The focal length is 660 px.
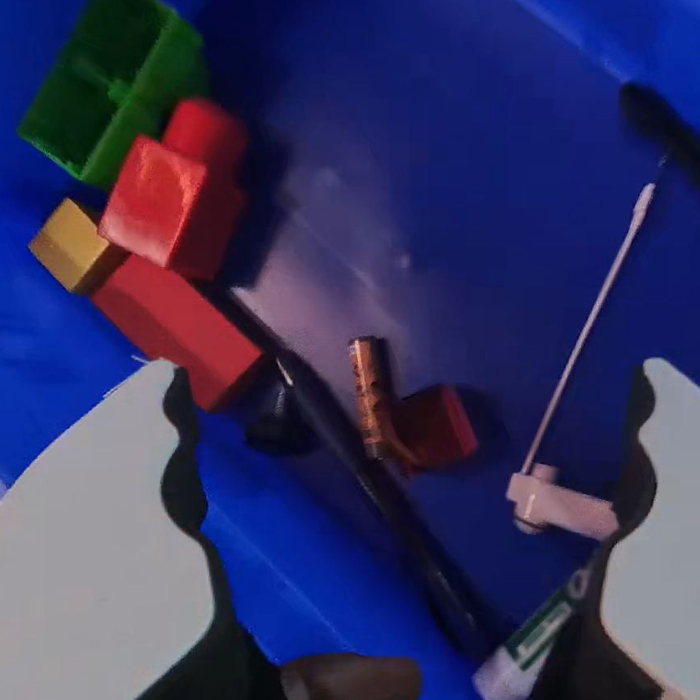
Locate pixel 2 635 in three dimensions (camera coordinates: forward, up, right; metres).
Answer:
(0.072, -0.031, -0.037)

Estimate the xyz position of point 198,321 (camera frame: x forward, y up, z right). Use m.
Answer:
(0.243, 0.009, -0.053)

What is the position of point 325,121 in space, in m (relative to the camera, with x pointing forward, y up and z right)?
(0.255, 0.083, -0.007)

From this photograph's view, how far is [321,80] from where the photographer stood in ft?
0.840

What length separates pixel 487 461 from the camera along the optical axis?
0.227 metres

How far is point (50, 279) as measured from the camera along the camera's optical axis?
0.851 ft

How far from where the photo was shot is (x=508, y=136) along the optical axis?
0.233 meters

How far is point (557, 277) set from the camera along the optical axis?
0.224 meters

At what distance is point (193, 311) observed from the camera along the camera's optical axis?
244 mm

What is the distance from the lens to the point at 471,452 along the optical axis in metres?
0.213

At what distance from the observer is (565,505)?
19.9 cm

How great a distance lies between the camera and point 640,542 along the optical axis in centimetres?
7.7
